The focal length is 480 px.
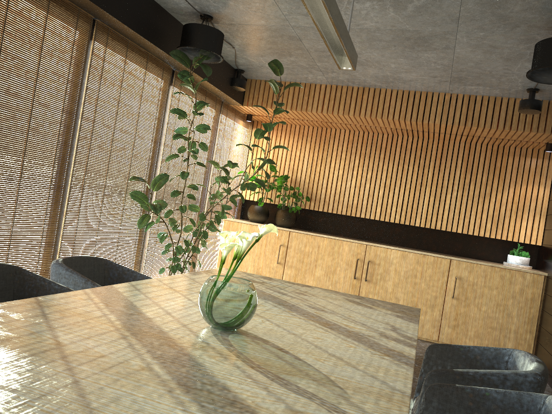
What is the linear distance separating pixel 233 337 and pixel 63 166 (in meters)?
3.13

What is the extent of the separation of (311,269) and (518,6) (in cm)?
470

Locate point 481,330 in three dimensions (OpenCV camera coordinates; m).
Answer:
(2.89, 1.75, 6.74)

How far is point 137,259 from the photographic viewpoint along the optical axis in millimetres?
5808

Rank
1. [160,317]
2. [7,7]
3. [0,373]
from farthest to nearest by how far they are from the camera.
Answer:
[7,7], [160,317], [0,373]

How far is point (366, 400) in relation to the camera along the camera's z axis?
1699 millimetres

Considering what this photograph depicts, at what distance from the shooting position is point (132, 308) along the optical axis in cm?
246

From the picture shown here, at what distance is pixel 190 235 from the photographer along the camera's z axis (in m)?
7.02

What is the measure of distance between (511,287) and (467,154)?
2.13 meters

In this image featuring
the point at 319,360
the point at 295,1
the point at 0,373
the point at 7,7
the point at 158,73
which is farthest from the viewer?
the point at 158,73

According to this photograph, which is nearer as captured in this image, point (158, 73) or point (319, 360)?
point (319, 360)

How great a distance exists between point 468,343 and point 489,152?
9.55 ft

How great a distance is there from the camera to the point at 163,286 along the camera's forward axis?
10.3 ft

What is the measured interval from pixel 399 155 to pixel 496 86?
6.90 feet

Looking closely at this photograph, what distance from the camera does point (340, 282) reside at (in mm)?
7385

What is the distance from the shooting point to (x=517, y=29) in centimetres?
431

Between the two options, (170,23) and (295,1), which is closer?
(295,1)

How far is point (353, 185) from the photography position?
8.01 m

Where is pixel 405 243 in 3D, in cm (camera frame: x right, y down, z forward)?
(213, 60, 790)

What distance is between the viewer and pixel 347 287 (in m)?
7.35

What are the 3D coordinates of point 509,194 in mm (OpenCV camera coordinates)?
(3551, -193, 7280)

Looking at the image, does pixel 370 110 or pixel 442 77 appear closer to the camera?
pixel 442 77

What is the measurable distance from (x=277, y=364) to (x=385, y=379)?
1.49ft
